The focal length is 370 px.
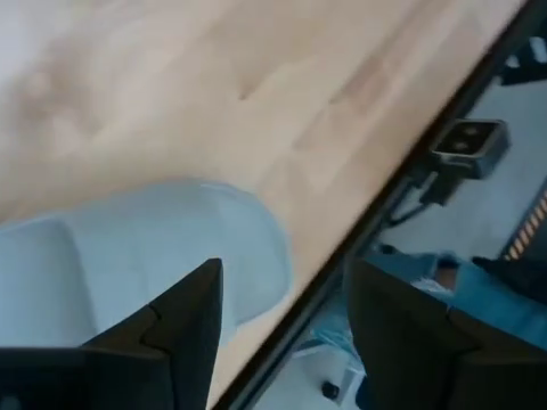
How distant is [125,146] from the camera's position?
21.4 cm

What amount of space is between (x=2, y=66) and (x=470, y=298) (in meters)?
0.71

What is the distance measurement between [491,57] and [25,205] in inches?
17.43

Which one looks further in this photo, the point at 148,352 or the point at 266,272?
the point at 266,272

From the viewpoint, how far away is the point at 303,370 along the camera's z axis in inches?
53.64

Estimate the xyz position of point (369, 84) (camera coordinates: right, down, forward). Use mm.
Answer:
(80, -101, 319)

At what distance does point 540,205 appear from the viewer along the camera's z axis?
2.25m

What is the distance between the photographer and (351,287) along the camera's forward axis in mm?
92

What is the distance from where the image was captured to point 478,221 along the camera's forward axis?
1888 mm

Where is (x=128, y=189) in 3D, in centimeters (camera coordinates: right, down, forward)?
(-8.9, -0.9, 21.9)

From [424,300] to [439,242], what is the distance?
180.1 centimetres

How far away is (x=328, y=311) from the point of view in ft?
1.05

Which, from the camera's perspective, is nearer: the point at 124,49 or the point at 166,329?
the point at 166,329

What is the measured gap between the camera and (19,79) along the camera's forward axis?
18.0cm

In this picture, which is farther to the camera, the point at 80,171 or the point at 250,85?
the point at 250,85

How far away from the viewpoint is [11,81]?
0.584 ft

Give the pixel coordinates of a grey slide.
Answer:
(99, 284)

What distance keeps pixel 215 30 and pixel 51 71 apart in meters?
0.10
